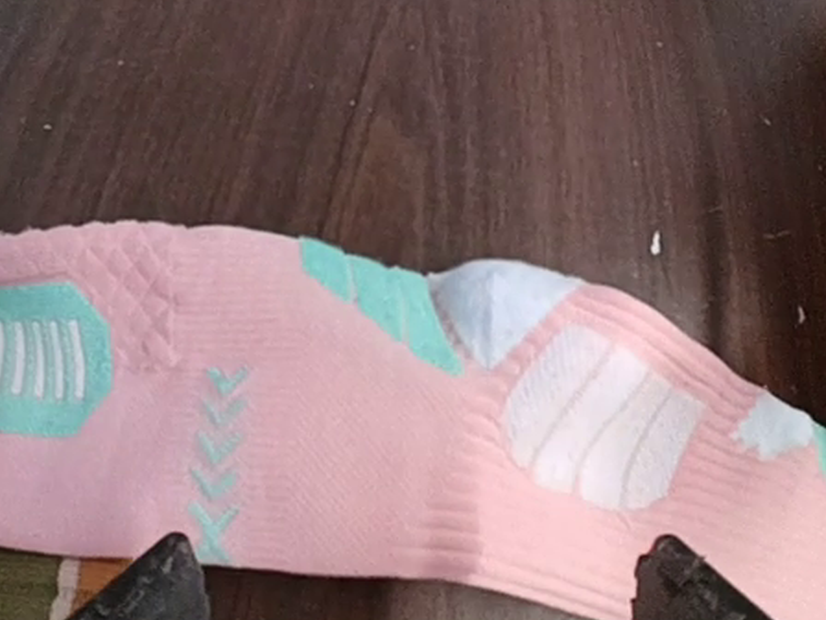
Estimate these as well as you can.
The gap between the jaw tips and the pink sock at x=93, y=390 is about 4.0 in.
